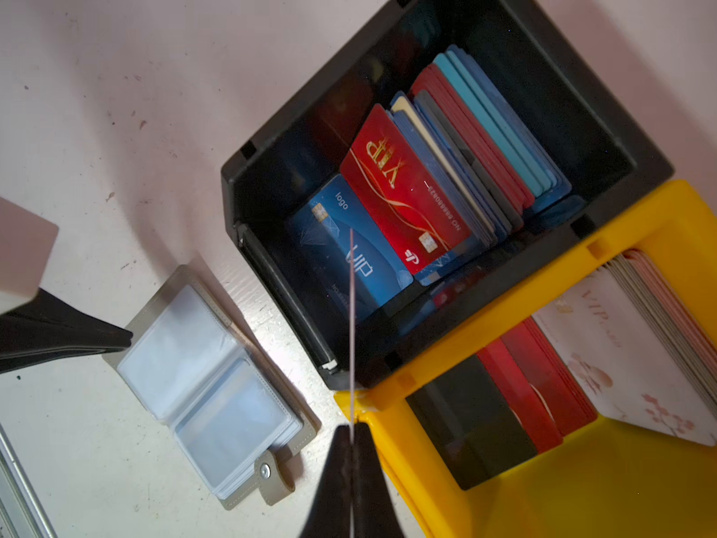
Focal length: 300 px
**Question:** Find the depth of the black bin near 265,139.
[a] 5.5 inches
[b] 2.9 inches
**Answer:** [a] 5.5 inches

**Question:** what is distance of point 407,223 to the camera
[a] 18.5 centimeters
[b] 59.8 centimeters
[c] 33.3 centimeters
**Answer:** [a] 18.5 centimeters

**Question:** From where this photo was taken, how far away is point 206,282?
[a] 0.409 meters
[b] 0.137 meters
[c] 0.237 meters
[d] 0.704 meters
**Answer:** [c] 0.237 meters

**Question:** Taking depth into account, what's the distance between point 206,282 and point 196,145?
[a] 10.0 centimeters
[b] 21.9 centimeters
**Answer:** [a] 10.0 centimeters

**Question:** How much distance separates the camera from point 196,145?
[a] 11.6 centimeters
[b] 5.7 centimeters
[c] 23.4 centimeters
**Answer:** [c] 23.4 centimeters

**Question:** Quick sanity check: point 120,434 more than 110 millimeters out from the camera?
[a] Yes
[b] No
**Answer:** [a] Yes

